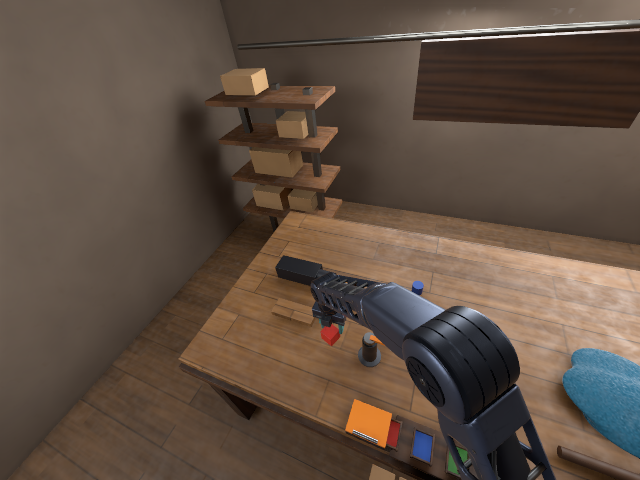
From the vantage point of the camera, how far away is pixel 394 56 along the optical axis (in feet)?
6.891

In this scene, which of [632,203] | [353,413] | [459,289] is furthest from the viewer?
[632,203]

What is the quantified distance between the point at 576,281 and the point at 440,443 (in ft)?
3.189

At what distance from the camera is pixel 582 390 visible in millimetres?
931

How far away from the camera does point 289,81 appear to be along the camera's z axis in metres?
2.525

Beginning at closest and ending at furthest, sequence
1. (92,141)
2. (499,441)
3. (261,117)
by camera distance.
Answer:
(499,441), (92,141), (261,117)

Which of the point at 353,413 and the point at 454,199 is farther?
the point at 454,199

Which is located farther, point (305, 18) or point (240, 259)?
point (240, 259)

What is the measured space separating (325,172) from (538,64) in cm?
140.9

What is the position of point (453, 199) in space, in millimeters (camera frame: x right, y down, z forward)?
(1253, -380, 2672)

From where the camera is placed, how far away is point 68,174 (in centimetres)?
158.5

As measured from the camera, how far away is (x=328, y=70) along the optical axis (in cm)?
234.0

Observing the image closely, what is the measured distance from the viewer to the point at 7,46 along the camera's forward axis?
1285 mm

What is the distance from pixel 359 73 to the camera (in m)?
2.266

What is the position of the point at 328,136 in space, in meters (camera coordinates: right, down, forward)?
(0.060, -0.731, 2.013)

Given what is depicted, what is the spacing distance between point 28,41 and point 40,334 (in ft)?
4.938

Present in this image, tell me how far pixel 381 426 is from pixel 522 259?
3.462 ft

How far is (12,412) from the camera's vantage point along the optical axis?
1.554 meters

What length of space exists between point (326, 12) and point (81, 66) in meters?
1.615

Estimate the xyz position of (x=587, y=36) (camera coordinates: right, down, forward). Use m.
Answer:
(1.024, -0.779, 1.091)

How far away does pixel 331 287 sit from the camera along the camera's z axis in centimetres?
73.4

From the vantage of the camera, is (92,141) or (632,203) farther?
(632,203)

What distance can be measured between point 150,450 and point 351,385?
4.548 ft
